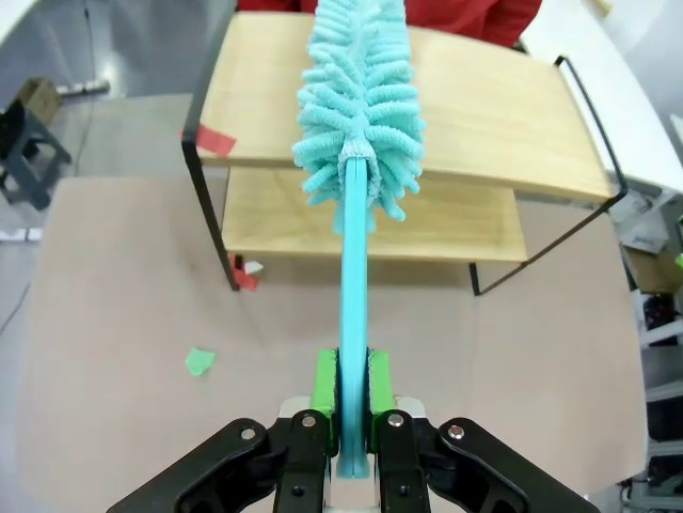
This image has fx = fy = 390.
At which pixel can you see the slim turquoise handle, and how far away, in mm? Not visible? Then just say n/a.
=> [354, 299], 147 mm
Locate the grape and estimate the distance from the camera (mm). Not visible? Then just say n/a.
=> n/a
Is there a red paper scrap in this image? Reply YES or NO.
=> YES
Please determine how far apart point [507, 134] and the shelf near [490, 123] are. Measure in mm. Not visible? Then just say n/a.
=> They're about 19 mm apart.
